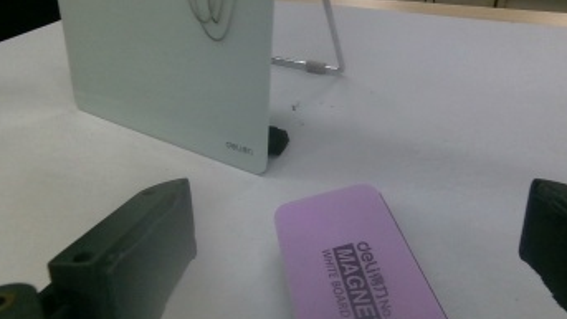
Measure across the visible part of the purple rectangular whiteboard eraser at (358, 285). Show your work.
Real span ≈ 4.8 cm
Endpoints: (293, 298), (421, 274)
Span in the image = sqrt((421 - 293)^2 + (298 - 274)^2) = 130 px
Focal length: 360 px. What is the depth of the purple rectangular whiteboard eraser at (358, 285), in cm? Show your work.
Depth = focal length * real span / span in the image = 360 * 4.8 / 130 = 13.3 cm
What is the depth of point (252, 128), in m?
0.218
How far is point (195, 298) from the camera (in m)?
0.167
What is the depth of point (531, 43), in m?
0.326
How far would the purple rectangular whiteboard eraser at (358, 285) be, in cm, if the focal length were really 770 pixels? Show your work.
Depth = focal length * real span / span in the image = 770 * 4.8 / 130 = 28.4 cm
